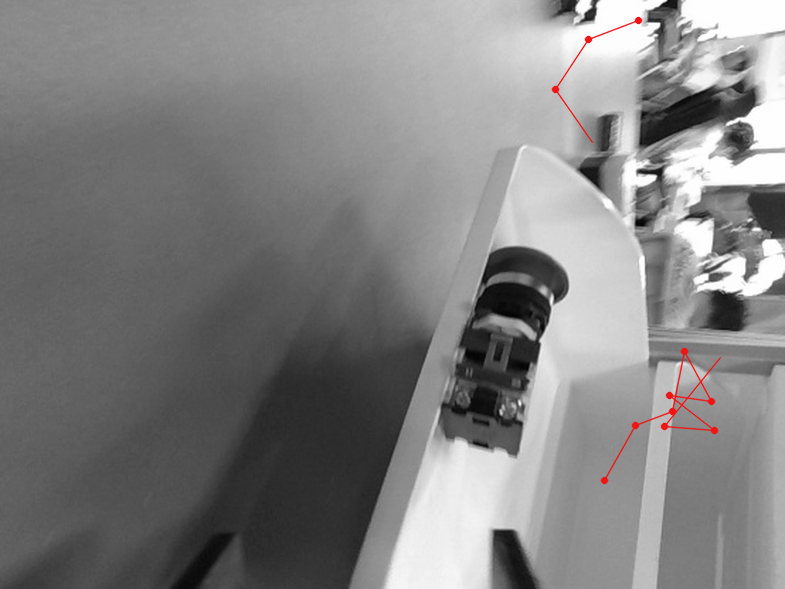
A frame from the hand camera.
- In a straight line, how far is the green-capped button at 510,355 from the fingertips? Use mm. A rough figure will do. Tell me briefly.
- The fingertips are 81 mm from the green-capped button at 510,355.
